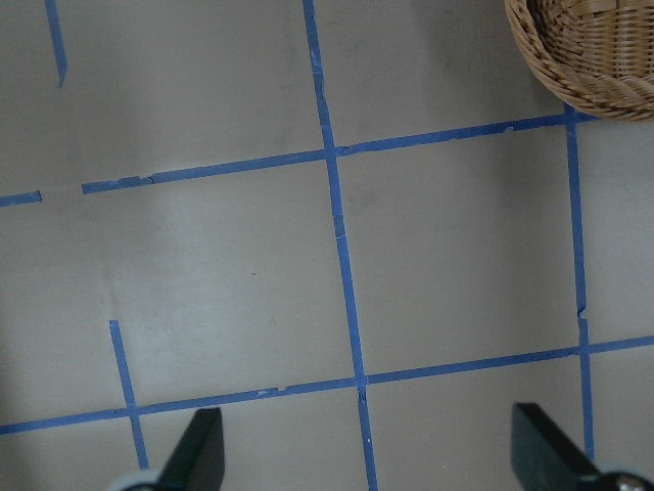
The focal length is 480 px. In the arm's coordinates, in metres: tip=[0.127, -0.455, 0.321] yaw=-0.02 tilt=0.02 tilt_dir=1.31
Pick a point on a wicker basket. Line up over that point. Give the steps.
Wicker basket: pixel (587, 61)
Spot straight below the gripper: (341, 278)
Error right in the image ≈ 0.230 m
Error up in the image ≈ 0.202 m
Image right, in the arm's axes = (cos(yaw), sin(yaw)) = (cos(-0.02), sin(-0.02)) = (1.000, -0.020)
Image up, in the arm's axes = (-sin(yaw), cos(yaw)) = (0.020, 1.000)
Move = error right · image right + error up · image up = 0.230 · (1.000, -0.020) + 0.202 · (0.020, 1.000) = (0.234, 0.197) m
New position = tip + move = (0.127, -0.455) + (0.234, 0.197) = (0.361, -0.258) m
Length of the move = √(0.234² + 0.197²) = 0.306 m
Lined up before moving (within 0.02 m)? 0.306 ≥ 0.02, so no
